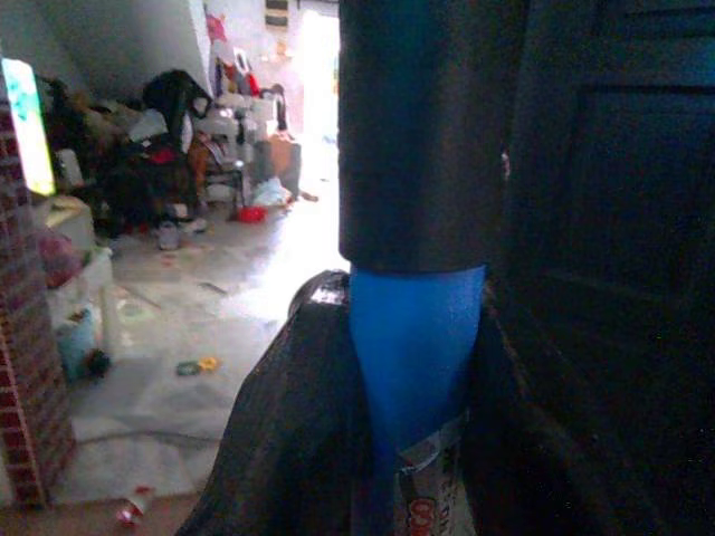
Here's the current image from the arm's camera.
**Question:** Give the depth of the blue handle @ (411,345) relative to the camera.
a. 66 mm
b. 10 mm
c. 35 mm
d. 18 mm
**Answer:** a

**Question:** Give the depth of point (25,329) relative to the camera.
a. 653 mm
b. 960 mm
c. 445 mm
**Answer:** b

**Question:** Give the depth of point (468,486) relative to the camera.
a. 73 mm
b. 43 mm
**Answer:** a

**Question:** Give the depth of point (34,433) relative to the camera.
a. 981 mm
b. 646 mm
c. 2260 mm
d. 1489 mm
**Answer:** a

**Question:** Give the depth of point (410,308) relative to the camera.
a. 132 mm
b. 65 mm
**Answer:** b

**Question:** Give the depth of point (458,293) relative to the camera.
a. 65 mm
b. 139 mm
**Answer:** a

